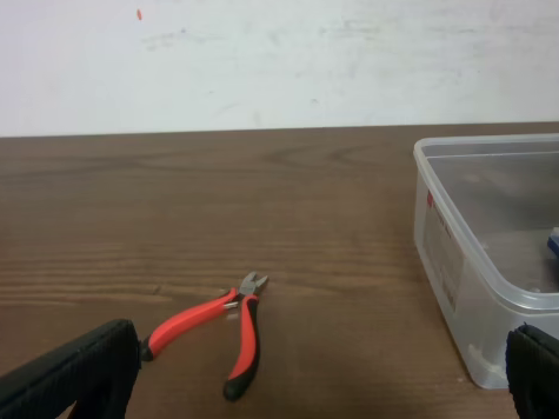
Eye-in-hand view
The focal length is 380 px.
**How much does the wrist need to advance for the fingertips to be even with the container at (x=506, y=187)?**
That'd be 26.0 centimeters.

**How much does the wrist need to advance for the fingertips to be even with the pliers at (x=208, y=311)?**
That'd be 15.7 centimeters.

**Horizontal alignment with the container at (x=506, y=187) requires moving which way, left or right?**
Should be right.

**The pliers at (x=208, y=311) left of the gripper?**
Yes.

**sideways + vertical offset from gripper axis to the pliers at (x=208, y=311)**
The sideways and vertical offset from the gripper's axis to the pliers at (x=208, y=311) is 8.9 centimeters to the left and 12.8 centimeters down.

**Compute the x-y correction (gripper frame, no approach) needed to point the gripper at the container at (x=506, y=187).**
It's 17.0 centimeters to the right and 6.9 centimeters down.

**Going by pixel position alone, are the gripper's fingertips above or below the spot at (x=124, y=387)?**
The gripper's fingertips appear above the spot at (x=124, y=387) in the photo.

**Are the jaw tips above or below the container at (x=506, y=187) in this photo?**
In the photo, the jaw tips are below the container at (x=506, y=187).

